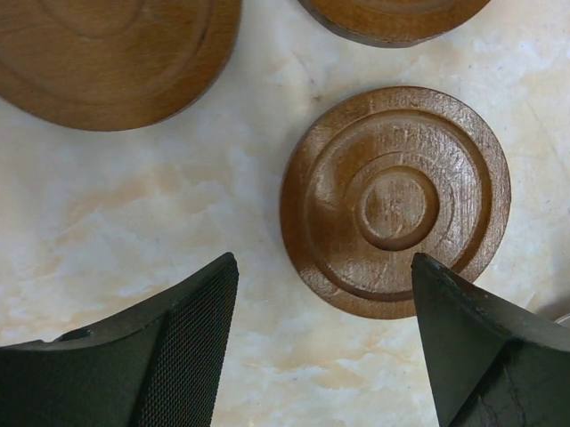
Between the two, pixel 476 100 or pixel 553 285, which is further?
pixel 553 285

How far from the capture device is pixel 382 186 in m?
0.173

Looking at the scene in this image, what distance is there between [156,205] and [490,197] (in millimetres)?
156

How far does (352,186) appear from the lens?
171mm

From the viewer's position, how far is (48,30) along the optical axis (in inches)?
5.97

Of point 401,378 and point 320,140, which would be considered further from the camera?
point 401,378

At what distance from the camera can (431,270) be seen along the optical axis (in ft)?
0.396

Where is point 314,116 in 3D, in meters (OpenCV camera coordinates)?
(0.014, -0.043, 0.169)

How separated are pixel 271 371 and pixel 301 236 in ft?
0.252

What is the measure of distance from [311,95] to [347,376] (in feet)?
0.478

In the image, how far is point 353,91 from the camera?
0.167 m

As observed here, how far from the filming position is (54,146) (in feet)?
0.552

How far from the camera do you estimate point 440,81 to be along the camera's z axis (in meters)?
0.168

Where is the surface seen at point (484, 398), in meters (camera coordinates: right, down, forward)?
(0.044, 0.041, 0.080)

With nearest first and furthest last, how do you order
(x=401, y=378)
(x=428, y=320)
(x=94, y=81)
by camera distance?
(x=428, y=320) → (x=94, y=81) → (x=401, y=378)

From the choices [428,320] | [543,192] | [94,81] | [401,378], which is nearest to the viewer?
[428,320]

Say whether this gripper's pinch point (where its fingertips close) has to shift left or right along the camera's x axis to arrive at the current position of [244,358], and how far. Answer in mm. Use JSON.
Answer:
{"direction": "left", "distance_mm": 36}

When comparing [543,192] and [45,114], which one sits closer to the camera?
[45,114]

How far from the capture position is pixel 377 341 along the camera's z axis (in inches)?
7.85

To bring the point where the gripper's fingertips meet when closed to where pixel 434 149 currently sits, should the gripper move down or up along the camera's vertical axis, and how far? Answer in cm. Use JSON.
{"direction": "up", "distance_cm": 4.9}

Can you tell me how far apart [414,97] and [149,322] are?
5.36 inches

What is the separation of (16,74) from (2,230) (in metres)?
0.067

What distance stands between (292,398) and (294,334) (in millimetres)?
38

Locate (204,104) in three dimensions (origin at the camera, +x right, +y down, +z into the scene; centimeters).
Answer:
(-3.4, -4.6, 16.6)

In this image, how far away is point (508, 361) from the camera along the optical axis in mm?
70

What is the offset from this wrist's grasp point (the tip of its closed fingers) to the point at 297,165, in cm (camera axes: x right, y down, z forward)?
(-1.0, -4.0, 1.8)

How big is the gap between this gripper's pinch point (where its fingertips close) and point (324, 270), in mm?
33
